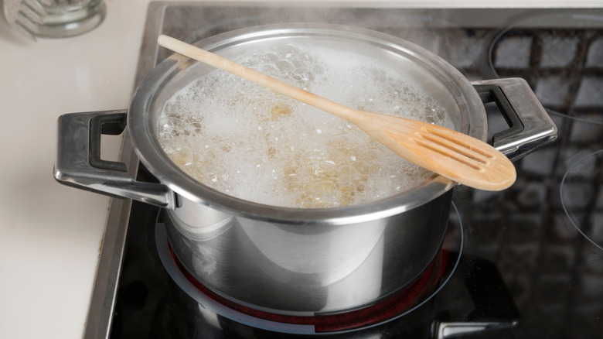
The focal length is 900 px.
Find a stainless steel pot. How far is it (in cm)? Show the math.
Location: (294, 237)
Edge pixels: (63, 183), (553, 136)
Size in pixels = √((553 - 63)² + (183 - 136)²) = 492 px
True size ≈ 35.3 cm
Depth = focal length · true size / size in pixels = 900 · 35.3 / 492 = 64.6 cm
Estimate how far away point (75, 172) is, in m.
0.614
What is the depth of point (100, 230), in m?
0.733
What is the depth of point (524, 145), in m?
0.668
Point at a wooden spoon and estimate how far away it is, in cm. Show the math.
Location: (390, 131)
Edge pixels: (158, 41), (513, 180)
Size in pixels = √((513 - 158)² + (180 - 41)²) = 381 px
True size ≈ 27.2 cm
Depth = focal length · true size / size in pixels = 900 · 27.2 / 381 = 64.3 cm
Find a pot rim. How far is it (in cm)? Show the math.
Location: (275, 212)
Edge pixels: (130, 135), (485, 125)
Size in pixels = √((485 - 130)² + (135 - 125)²) = 355 px
True size ≈ 24.7 cm
Depth = focal length · true size / size in pixels = 900 · 24.7 / 355 = 62.6 cm
